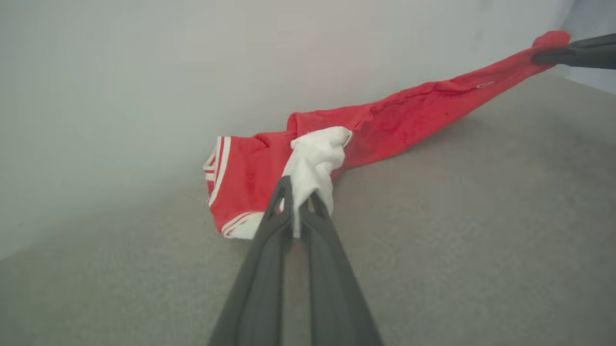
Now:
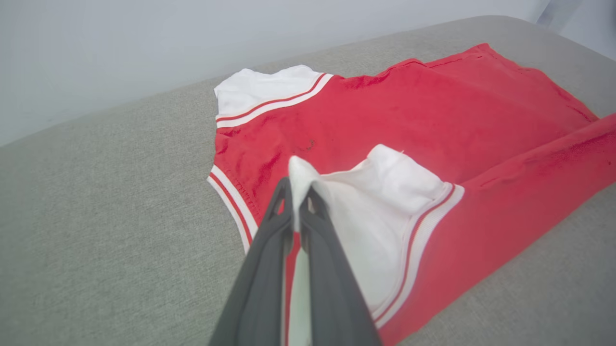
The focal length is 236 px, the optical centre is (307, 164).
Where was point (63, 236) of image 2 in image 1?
out of view
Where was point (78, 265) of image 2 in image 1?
out of view
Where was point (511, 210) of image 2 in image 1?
out of view
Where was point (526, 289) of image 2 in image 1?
out of view
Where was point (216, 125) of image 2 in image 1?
hidden
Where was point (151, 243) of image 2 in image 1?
out of view
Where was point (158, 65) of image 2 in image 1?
[187, 151]
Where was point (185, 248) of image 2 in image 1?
out of view
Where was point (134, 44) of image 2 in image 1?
[164, 133]
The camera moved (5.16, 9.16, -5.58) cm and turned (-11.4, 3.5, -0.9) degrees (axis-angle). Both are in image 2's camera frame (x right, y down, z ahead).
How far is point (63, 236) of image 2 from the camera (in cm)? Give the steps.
Same point in image 1: out of view, so can't triangulate
Depth by eye ≈ 20.2 cm
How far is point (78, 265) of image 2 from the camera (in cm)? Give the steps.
Same point in image 1: out of view, so can't triangulate
Depth by eye ≈ 18.6 cm
